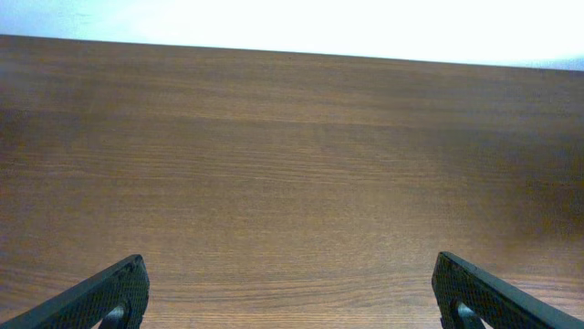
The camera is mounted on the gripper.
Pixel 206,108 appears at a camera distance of 48 cm.
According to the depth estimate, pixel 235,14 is 46 cm from the camera.
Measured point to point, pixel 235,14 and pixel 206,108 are 15 cm apart.
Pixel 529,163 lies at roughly 50 cm from the camera.
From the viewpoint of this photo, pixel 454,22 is 48 cm away.
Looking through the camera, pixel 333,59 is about 54 cm away.
